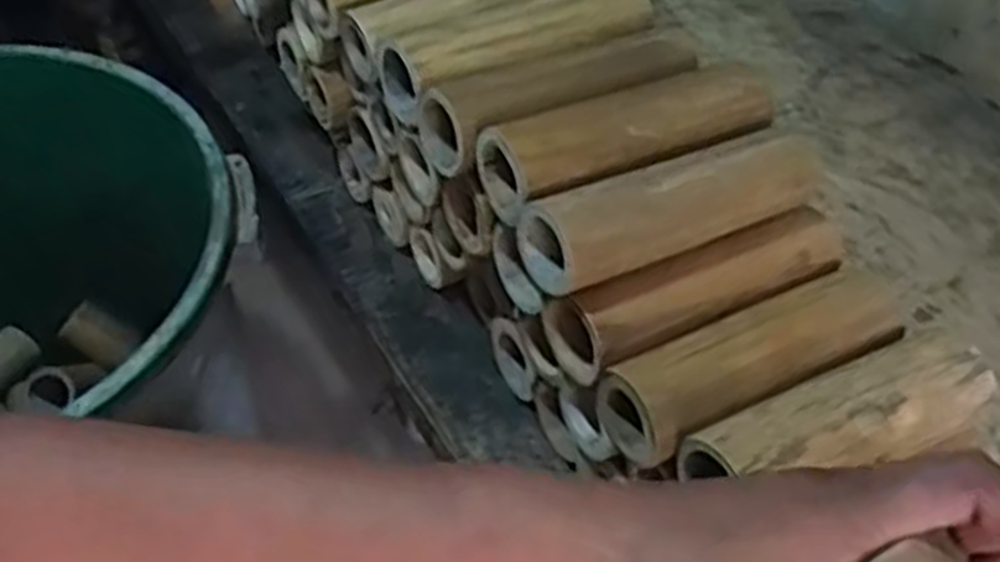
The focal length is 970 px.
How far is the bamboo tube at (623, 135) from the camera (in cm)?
56.9
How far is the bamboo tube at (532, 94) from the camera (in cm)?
59.8
